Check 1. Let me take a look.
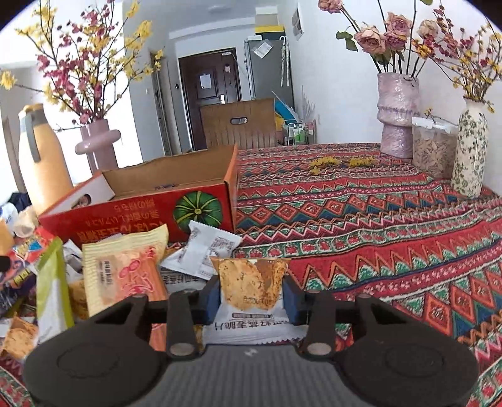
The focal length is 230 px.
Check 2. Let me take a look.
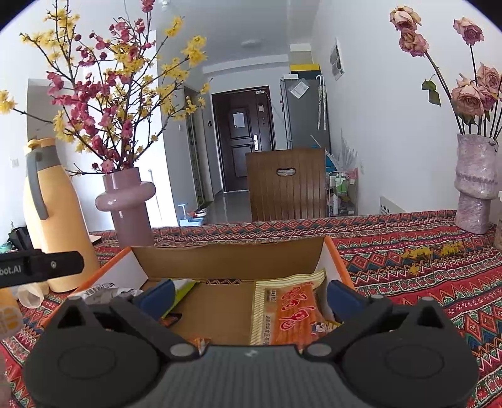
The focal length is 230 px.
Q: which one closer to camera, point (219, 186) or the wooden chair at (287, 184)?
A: wooden chair at (287, 184)
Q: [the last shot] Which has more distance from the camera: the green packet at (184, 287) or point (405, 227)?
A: point (405, 227)
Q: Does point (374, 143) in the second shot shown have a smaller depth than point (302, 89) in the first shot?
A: Yes.
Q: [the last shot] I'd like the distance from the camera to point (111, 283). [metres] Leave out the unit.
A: 0.298
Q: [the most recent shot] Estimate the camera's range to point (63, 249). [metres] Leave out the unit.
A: 0.338
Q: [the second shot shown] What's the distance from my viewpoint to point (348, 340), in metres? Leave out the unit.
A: 0.058
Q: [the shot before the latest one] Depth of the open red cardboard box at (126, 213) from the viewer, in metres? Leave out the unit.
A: 0.256
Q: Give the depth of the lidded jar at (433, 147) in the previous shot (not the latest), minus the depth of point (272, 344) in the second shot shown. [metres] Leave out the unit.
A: 0.192
